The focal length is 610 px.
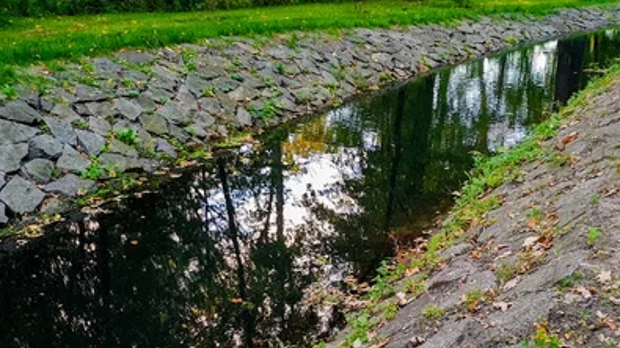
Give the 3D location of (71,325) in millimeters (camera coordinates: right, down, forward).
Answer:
(-2343, 1501, 6224)

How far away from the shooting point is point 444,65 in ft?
65.4

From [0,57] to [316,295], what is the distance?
7504mm

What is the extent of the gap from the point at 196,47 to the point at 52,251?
7309 mm

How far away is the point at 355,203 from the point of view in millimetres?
8975

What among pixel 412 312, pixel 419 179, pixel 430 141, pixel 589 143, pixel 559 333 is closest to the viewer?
pixel 559 333

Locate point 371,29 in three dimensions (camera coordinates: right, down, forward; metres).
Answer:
(1.92, -4.49, 18.89)

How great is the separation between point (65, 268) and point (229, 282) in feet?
6.46

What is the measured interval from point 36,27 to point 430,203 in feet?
36.6

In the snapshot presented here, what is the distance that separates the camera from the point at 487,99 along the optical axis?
15242mm

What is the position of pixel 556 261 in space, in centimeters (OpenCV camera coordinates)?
(195, 69, 463)

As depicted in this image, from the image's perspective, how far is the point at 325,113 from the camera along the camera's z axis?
1407cm

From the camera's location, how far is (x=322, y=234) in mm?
7949

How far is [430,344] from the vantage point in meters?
4.37

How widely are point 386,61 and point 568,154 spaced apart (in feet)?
35.2

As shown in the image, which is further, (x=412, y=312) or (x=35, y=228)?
(x=35, y=228)

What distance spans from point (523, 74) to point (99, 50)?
39.8ft

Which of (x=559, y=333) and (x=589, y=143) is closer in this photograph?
(x=559, y=333)

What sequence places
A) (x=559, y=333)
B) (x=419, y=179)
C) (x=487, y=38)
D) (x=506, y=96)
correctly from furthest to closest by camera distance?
(x=487, y=38) → (x=506, y=96) → (x=419, y=179) → (x=559, y=333)

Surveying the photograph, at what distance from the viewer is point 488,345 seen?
393 centimetres

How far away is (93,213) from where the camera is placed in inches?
342

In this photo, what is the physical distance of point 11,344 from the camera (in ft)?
19.5

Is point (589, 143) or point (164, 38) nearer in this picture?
point (589, 143)
